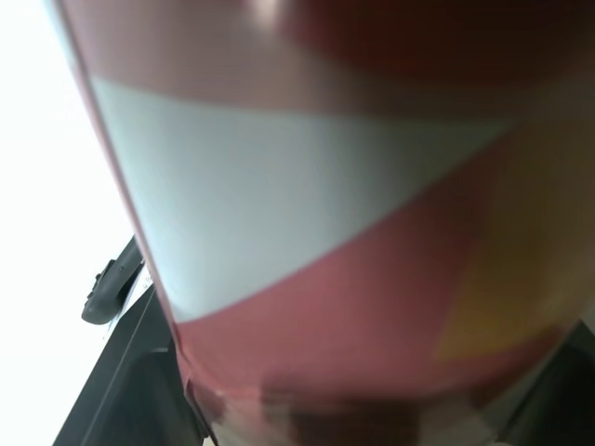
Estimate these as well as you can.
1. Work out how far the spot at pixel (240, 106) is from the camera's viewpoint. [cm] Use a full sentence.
From the lens, the spot at pixel (240, 106) is about 4.9 centimetres away.
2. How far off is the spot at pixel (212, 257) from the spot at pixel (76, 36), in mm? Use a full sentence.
A string stretched from the spot at pixel (76, 36) to the spot at pixel (212, 257) would measure 36 millimetres.
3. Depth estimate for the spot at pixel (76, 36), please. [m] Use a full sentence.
The camera is separated from the spot at pixel (76, 36) by 0.049 metres.
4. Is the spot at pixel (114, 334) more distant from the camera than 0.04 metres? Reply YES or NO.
YES
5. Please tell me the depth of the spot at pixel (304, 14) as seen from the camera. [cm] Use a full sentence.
The camera is separated from the spot at pixel (304, 14) by 4.6 centimetres.
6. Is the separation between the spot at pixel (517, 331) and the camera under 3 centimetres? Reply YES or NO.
NO
